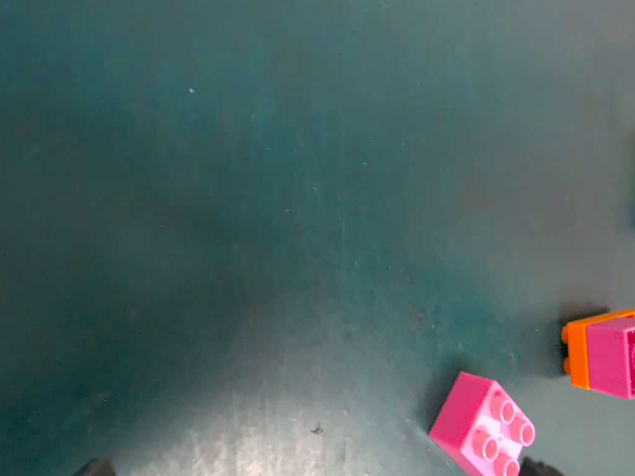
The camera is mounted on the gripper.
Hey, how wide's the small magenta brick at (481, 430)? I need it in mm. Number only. 36
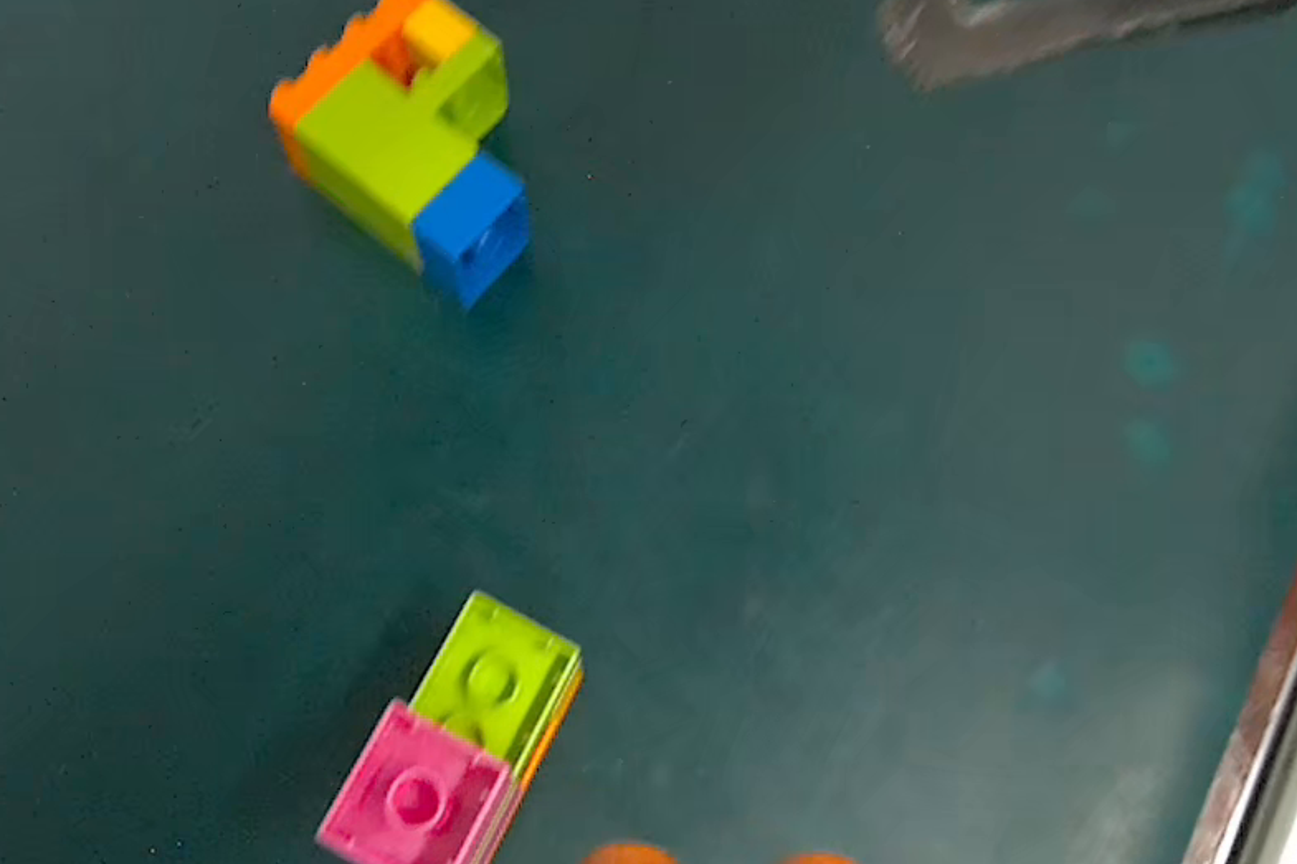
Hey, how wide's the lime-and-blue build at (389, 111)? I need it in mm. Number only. 83
